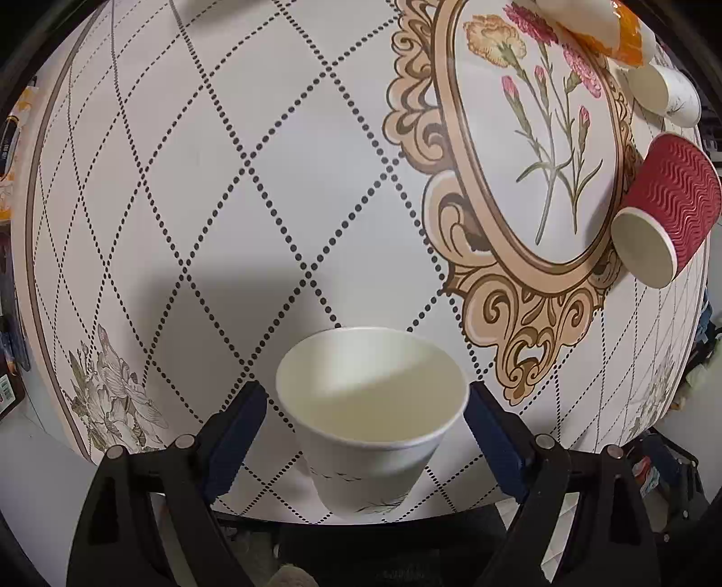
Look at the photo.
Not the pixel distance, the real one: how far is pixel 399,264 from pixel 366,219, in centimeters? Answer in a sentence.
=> Pixel 366,219 lies at a distance from pixel 399,264 of about 2.7 cm.
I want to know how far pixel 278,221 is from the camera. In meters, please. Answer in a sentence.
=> In this image, the depth of pixel 278,221 is roughly 0.123 m.
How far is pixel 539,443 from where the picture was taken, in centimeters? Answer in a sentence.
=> From where the picture was taken, pixel 539,443 is about 6.6 cm away.
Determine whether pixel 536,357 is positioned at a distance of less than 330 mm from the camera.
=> Yep
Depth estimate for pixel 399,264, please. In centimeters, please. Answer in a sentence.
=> The range from the camera to pixel 399,264 is 13.3 cm.
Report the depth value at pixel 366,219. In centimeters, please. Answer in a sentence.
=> Looking through the camera, pixel 366,219 is about 12.6 cm away.
